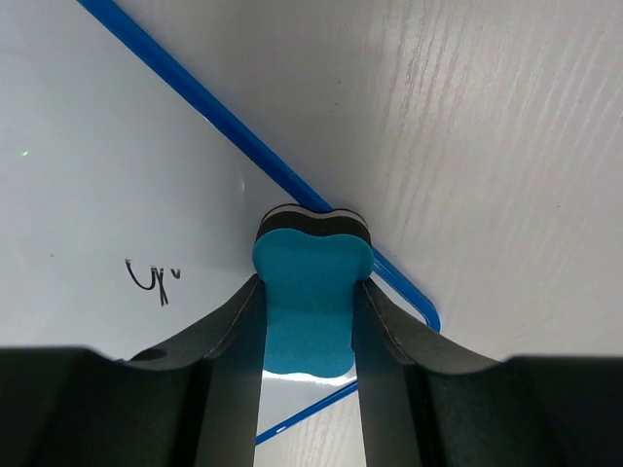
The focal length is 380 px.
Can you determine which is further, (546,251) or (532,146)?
(546,251)

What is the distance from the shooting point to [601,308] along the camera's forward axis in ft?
0.536

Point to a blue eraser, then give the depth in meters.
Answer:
(310, 306), 0.142 meters

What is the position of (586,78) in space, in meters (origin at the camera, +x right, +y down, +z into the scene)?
(0.083, -0.049, 0.114)

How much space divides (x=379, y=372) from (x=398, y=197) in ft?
0.231

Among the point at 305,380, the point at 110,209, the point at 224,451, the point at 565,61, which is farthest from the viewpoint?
the point at 305,380

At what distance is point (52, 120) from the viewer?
0.123 m

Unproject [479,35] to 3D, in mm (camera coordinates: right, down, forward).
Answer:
(48, -59, 108)

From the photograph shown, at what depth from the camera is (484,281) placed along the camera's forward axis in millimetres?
156

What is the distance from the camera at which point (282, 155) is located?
129 mm

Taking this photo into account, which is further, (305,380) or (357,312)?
(305,380)

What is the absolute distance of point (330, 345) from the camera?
0.489ft

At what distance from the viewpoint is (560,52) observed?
0.363 feet

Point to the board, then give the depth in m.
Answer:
[88,165], 0.132 m

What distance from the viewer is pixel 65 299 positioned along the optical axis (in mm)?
164

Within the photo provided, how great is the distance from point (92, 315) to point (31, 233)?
0.145 feet

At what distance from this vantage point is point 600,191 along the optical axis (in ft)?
0.439

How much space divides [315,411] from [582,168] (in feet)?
0.547

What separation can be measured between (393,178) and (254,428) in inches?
3.59
